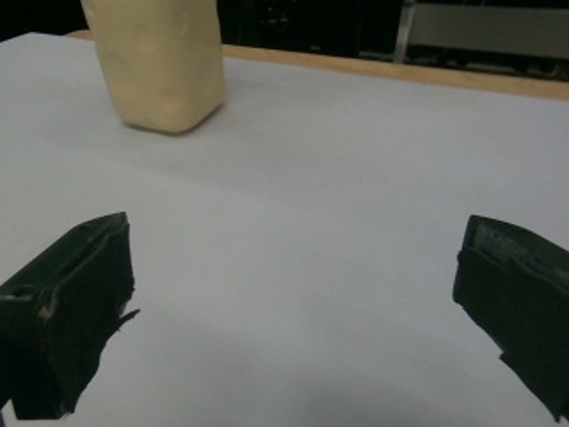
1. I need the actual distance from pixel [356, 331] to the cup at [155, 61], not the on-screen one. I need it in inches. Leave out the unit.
9.0
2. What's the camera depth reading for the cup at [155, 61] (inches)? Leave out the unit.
10.9
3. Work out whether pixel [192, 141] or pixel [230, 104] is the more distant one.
pixel [230, 104]
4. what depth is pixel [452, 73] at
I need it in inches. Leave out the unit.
18.0
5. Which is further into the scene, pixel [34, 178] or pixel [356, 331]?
pixel [34, 178]
